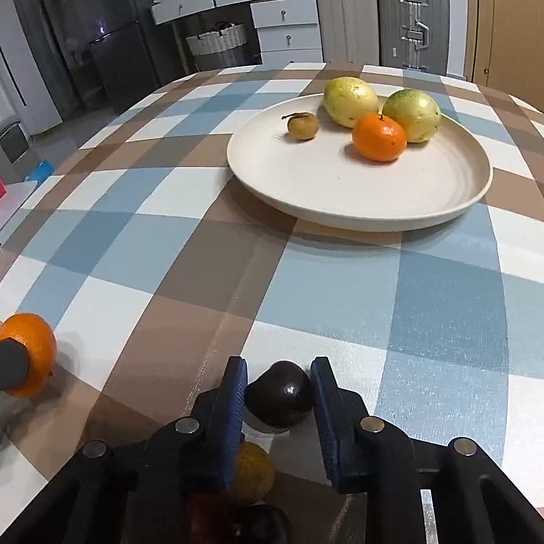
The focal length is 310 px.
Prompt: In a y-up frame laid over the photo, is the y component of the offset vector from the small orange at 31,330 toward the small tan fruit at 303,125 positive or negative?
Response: positive

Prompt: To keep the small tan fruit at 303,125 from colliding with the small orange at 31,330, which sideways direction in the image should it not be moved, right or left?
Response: left

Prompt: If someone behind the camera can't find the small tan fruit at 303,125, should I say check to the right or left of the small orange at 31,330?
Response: right

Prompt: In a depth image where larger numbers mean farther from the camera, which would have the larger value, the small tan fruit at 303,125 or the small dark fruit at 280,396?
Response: the small tan fruit

